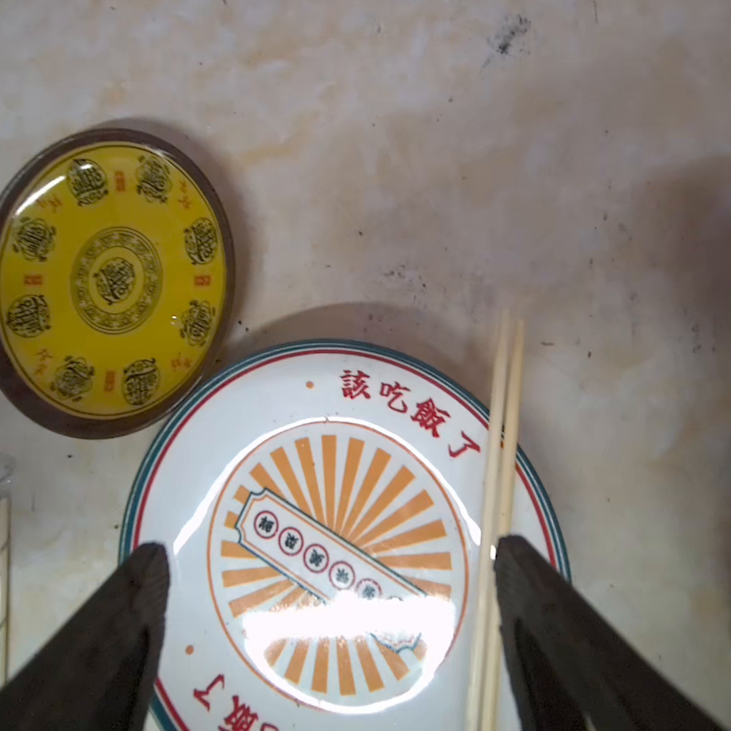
> Robot, is the white plate located at 306,493 under 90 mm from your finger tips?
No.
> Work out how far left or right the yellow plate located at 101,290 is from the claw.
130 mm to the left.
> How much further along its pointing direction must the tool tip go to reach the level of the yellow plate located at 101,290?
173 mm.
